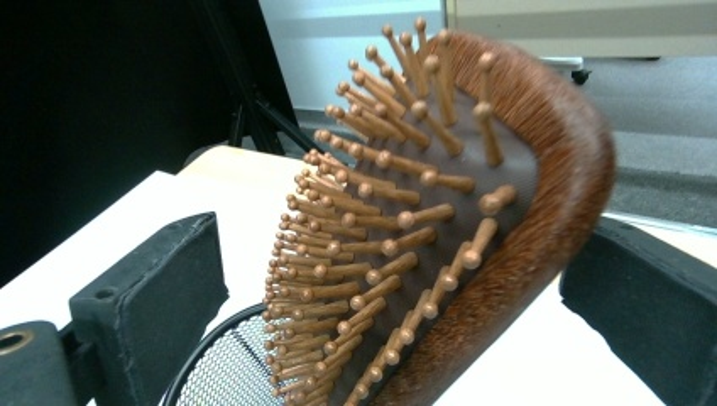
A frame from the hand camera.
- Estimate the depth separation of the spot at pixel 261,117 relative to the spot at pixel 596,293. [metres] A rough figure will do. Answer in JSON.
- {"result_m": 1.36}
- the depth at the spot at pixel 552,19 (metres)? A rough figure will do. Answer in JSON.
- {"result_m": 1.06}
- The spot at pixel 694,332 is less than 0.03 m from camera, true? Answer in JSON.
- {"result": false}
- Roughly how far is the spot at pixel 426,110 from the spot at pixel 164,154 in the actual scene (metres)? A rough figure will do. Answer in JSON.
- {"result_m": 1.53}
